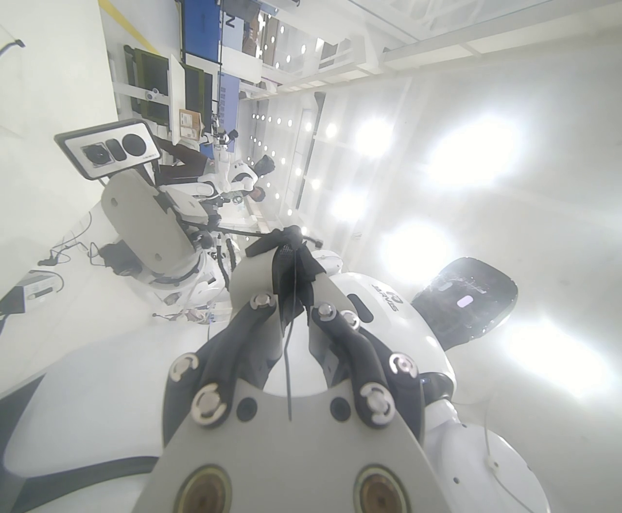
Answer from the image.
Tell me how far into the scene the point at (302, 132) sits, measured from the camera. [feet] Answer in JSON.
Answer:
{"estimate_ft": 20}
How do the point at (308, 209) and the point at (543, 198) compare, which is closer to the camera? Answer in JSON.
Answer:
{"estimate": "point at (543, 198)"}
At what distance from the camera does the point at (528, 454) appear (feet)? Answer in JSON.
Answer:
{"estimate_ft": 8}
